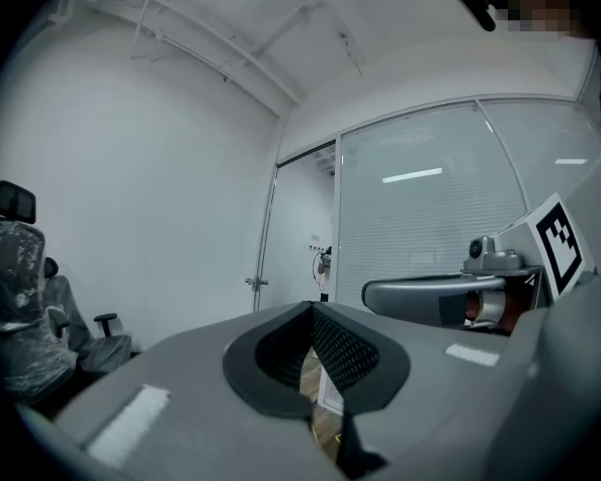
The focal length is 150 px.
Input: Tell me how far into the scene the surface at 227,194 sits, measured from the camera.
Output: Maybe 1.47 m.
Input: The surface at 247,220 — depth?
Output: Looks like 1.65 m.
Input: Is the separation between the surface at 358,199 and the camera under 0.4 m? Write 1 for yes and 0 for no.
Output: 0
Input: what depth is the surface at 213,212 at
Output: Approximately 1.37 m.
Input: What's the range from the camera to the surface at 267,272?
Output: It's about 1.47 m away.
